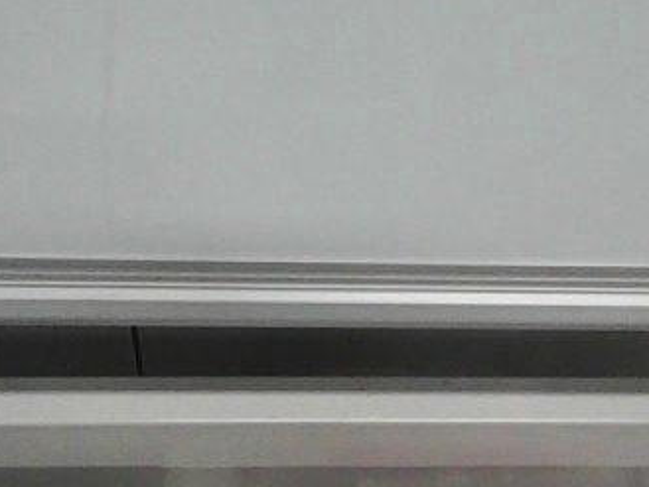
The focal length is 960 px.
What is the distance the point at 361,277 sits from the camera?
25.3 centimetres

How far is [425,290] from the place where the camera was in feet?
0.83

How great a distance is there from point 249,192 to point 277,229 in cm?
1.3

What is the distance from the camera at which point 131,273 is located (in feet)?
0.83

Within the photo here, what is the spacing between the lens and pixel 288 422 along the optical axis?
10.88 inches

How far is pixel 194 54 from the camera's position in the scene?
0.22m

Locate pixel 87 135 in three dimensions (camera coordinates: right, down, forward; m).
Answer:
(-0.055, -0.025, 0.231)

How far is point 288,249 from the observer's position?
0.25m

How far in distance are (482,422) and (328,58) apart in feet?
0.39

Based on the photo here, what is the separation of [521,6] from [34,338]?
0.15m

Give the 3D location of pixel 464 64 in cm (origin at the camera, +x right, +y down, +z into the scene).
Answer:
(3.2, -4.0, 22.0)

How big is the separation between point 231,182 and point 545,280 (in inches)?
3.41

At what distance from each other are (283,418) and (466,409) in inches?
2.11

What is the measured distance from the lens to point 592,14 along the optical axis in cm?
21.4

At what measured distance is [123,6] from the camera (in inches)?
8.40

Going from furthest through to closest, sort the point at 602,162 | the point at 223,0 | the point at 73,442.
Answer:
the point at 73,442, the point at 602,162, the point at 223,0

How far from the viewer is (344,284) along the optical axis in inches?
9.92

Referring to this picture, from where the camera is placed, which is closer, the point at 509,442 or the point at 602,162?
the point at 602,162

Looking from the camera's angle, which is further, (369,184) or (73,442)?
(73,442)

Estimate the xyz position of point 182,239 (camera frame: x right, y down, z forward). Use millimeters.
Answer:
(-36, -1, 247)

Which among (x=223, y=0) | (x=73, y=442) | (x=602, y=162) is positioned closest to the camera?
(x=223, y=0)

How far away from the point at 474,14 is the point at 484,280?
0.238 feet

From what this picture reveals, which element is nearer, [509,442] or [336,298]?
[336,298]
